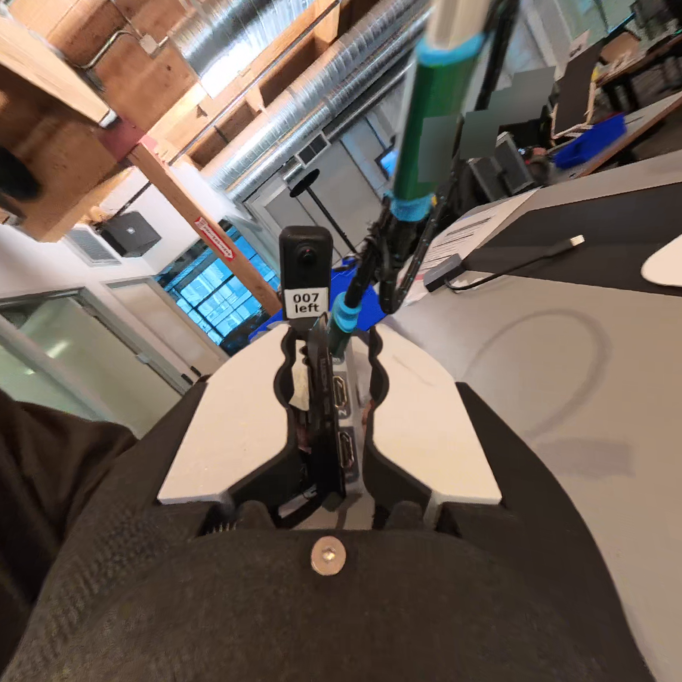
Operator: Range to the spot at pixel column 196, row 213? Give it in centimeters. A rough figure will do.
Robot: It's about 275 cm away.
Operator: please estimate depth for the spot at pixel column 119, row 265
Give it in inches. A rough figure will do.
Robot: Its depth is about 140 in.
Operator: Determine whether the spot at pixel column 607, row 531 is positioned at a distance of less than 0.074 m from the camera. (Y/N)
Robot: N
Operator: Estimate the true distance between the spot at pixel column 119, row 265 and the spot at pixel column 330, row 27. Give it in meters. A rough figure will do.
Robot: It comes to 3.82 m.
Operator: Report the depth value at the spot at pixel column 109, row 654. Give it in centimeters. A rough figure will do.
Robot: Roughly 4 cm.
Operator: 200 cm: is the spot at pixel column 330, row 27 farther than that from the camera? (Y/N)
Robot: Y
